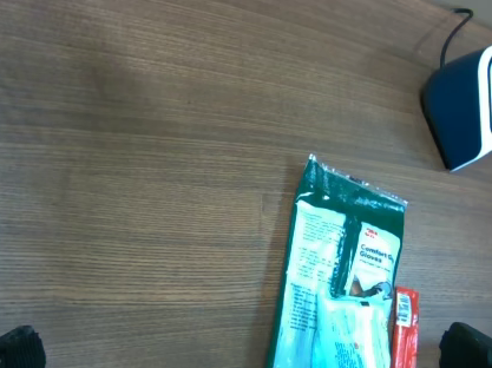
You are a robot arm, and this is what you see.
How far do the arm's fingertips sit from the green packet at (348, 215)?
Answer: 29.7 cm
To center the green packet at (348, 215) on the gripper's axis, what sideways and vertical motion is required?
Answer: right: 10.2 cm; down: 9.4 cm
